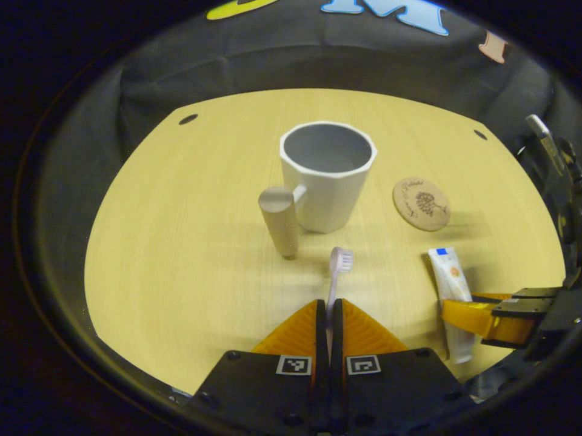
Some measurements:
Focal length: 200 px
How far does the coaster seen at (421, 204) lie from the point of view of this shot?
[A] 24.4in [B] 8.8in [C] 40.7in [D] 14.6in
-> [B] 8.8in
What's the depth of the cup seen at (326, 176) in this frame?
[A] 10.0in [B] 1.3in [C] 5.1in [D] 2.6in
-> [C] 5.1in
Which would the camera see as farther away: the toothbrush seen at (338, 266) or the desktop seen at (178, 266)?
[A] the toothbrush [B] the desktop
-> [B] the desktop
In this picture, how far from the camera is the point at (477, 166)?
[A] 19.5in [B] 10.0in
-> [B] 10.0in
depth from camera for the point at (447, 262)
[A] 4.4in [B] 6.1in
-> [B] 6.1in
